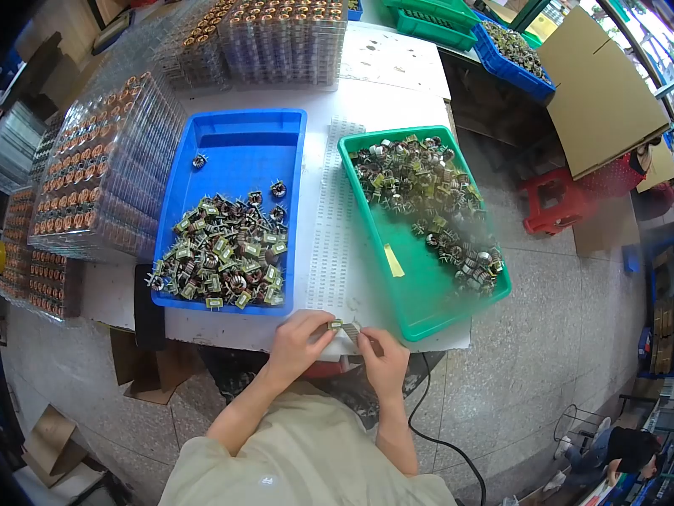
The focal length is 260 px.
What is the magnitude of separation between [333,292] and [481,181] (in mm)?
1520

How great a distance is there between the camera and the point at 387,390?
1.195 ft

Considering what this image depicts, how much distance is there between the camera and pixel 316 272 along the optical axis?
44.6 cm

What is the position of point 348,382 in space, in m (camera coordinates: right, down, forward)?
(0.026, 0.320, 0.586)

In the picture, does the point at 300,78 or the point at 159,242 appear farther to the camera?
the point at 300,78

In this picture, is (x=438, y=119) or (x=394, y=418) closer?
(x=394, y=418)

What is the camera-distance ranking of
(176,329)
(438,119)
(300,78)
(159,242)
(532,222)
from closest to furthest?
(159,242) < (176,329) < (300,78) < (438,119) < (532,222)

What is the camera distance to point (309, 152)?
492mm

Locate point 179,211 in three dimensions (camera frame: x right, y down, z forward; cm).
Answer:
(-29.6, -8.0, 41.9)

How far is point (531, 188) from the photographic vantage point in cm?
145.9

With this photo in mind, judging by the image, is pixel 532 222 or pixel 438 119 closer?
pixel 438 119

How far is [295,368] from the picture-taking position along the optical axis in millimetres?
355

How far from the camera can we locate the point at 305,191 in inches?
18.68

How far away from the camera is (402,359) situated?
368mm

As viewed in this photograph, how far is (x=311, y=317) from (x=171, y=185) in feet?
1.100

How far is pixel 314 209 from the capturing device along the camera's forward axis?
465mm

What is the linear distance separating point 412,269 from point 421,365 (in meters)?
0.291

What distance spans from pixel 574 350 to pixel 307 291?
216.7 centimetres

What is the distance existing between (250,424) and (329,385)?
26.4 centimetres

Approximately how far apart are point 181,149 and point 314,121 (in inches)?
11.48

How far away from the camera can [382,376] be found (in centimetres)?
36.6

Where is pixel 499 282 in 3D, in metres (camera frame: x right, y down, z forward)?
(0.313, 0.055, 0.427)

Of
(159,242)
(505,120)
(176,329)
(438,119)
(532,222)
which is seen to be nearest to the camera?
(159,242)
